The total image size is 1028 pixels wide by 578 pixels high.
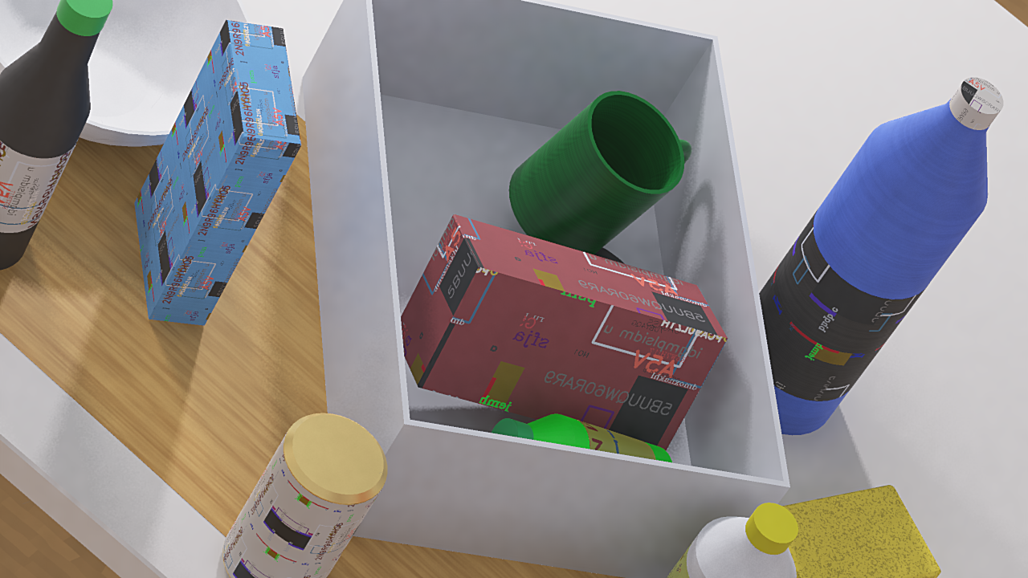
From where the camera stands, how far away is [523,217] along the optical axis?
2.69m

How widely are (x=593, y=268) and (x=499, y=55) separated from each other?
221 millimetres

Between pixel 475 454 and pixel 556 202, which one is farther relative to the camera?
pixel 556 202

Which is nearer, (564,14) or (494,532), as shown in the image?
(494,532)

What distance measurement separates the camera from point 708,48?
2.76 m

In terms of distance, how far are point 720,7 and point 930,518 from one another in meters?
0.45

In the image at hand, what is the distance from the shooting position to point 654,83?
2788mm

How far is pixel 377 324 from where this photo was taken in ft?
8.26

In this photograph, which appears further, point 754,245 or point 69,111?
point 754,245

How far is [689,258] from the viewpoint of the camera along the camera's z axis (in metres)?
2.73

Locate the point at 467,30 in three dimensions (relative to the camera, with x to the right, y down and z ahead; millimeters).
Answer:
(-31, -175, 2728)

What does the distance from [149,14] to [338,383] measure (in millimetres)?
317

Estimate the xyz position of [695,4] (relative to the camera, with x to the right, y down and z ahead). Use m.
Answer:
(0.133, -0.209, 2.958)

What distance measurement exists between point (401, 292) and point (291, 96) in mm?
234

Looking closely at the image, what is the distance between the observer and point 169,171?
2.57 m

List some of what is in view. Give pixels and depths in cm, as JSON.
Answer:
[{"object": "bottle", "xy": [874, 250], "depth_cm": 258.6}, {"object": "box", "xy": [558, 333], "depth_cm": 256.0}]

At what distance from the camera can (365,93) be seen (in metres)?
2.62

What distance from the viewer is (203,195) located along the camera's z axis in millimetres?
2497
